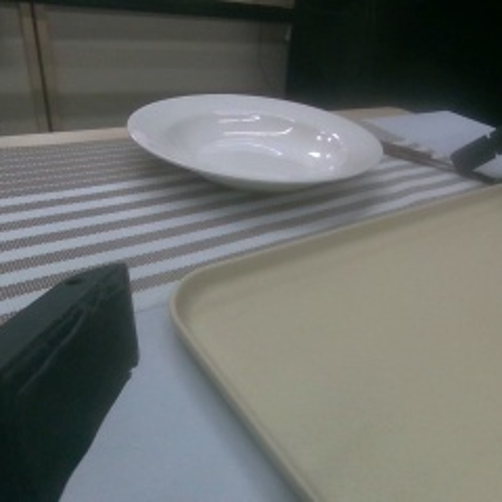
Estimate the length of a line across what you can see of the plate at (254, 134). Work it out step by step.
Real span: about 20.6 cm
Edges: (137, 142), (379, 142)
Span in pixels = 379 - 137 = 242 px
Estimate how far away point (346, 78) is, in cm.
145.3
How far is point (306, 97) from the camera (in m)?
1.649
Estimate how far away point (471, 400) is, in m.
0.206
